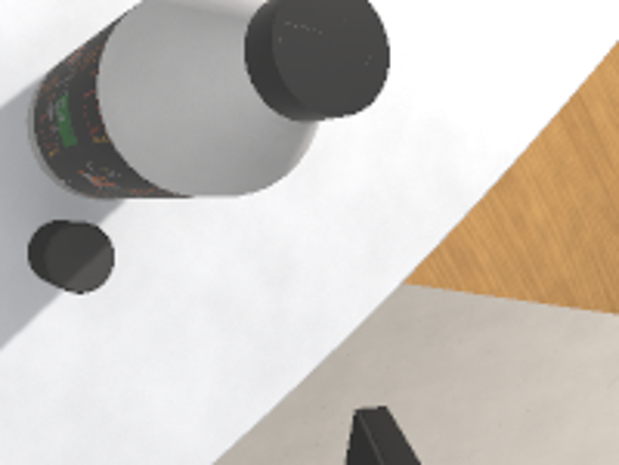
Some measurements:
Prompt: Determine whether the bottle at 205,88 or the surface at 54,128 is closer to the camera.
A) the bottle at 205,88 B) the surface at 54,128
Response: A

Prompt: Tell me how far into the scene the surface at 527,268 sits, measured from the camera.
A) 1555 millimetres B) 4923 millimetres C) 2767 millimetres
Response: A

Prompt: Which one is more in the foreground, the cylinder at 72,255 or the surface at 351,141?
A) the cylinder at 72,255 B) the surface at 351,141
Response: A

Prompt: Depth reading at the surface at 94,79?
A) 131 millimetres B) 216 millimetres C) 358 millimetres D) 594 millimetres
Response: B

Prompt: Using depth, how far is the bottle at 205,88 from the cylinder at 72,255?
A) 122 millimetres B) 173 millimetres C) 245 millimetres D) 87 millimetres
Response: A

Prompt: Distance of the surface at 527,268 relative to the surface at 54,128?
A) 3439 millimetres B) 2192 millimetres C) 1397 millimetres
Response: C

